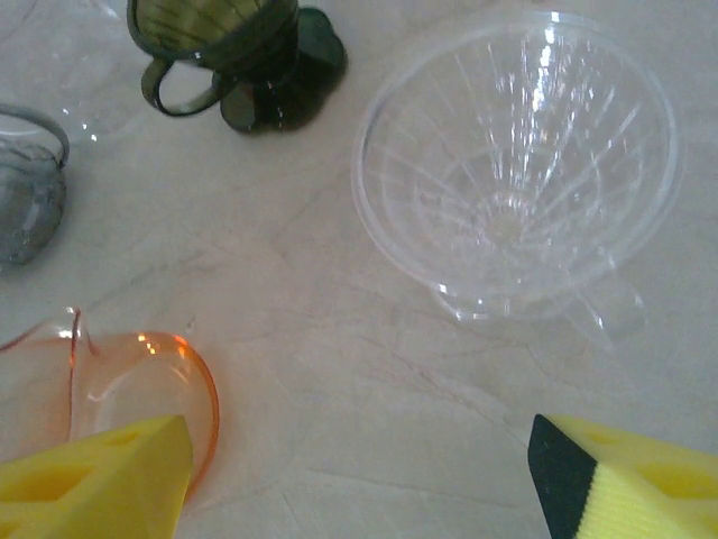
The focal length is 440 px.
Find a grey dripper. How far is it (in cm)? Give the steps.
Location: (34, 190)
Edge pixels: (34, 110), (34, 256)
Size in the image = 256 - 110 = 146 px
True size ~ 10.0 cm
Depth = focal length * true size / size in the image = 440 * 10.0 / 146 = 30.1 cm
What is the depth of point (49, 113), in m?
0.38
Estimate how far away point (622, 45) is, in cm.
23.2
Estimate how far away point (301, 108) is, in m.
0.28
